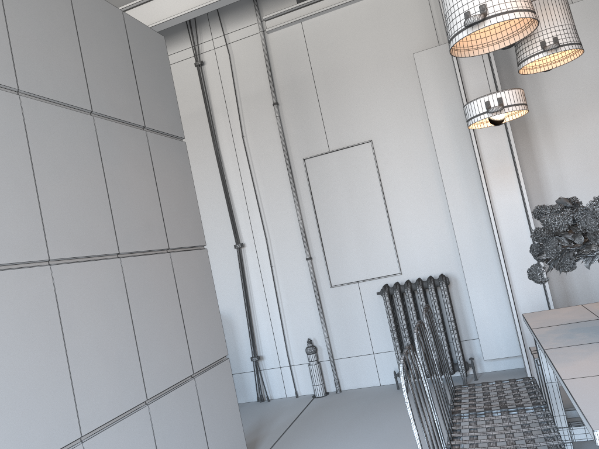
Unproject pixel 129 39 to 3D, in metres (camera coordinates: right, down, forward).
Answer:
(-1.14, -1.24, 3.47)

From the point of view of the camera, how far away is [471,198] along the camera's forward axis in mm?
4625

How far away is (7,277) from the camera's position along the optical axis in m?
2.17

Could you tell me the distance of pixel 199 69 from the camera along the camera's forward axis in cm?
557

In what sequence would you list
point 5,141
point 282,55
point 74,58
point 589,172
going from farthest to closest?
point 282,55 > point 589,172 > point 74,58 > point 5,141

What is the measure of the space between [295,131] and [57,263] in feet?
10.7

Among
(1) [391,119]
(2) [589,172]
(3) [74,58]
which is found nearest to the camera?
(3) [74,58]

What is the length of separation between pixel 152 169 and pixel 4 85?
1120 mm

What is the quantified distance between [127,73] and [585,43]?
368cm

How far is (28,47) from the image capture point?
2.57m

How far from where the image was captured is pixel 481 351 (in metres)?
4.77

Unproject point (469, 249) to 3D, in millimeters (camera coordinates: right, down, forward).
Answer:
(1517, 227, 4632)

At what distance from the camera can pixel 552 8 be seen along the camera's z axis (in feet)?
8.57

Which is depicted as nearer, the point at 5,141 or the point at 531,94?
the point at 5,141

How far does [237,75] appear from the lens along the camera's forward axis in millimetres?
5500

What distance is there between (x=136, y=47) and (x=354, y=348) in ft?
11.0

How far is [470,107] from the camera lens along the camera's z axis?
2.81 m

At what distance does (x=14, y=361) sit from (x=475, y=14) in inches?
97.9

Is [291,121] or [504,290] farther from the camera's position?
[291,121]

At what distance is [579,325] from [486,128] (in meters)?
2.09

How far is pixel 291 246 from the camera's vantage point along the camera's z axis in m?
5.33

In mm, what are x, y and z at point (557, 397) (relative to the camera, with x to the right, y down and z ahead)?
(1433, 961, 2884)
